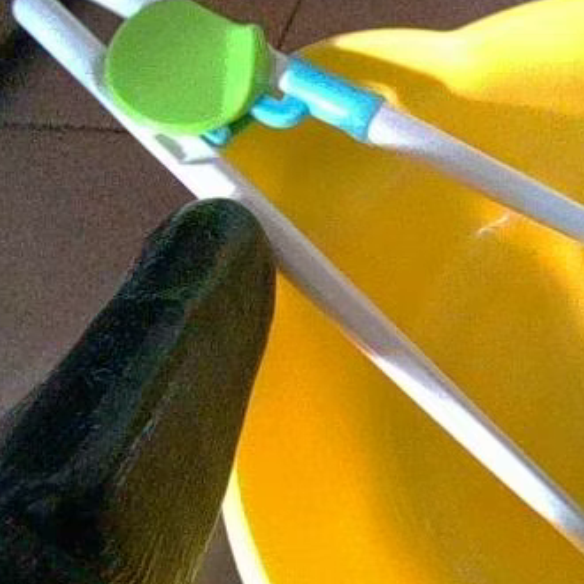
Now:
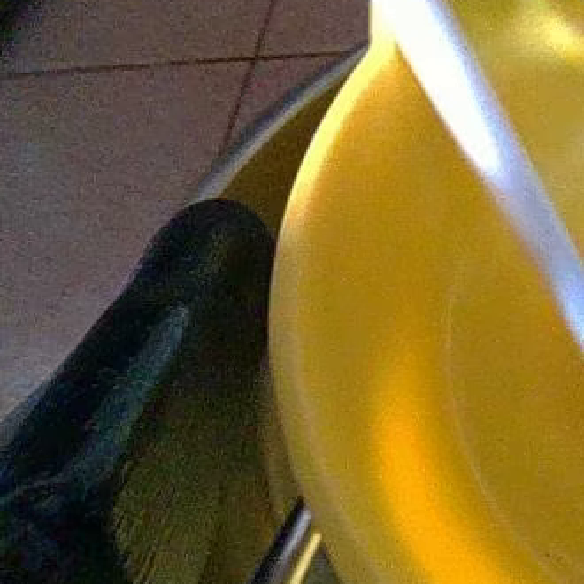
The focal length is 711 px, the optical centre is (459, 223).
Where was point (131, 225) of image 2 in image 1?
[105, 293]
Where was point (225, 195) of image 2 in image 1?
hidden
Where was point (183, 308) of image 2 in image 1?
on the gripper
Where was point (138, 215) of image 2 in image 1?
[113, 282]
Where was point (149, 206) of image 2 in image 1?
[124, 274]
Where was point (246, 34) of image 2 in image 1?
hidden
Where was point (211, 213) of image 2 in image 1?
on the gripper
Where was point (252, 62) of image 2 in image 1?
hidden
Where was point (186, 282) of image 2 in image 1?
on the gripper
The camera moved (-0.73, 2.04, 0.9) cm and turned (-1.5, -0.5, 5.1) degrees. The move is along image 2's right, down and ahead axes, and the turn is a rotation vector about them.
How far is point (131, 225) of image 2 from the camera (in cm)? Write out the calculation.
Same point in image 1: (105, 293)
Lens distortion: small
With the camera's turn undone = (105, 293) rotated by (1.5, 0.5, -5.1) degrees = (120, 305)
Parallax in y = 305 - 225 = 80 px
Pixels from centre = 305 - 223 = 82 px
Depth = (focal length * move down - pixels from centre * move ahead) / parallax = (711 * 2.04 - 82 * 0.9) / 80 = (1450.44 - 73.8) / 80 = 1376.64 / 80 = 17.2 cm
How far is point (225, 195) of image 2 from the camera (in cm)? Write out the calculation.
Same point in image 1: hidden, so can't triangulate
Depth: about 10.9 cm
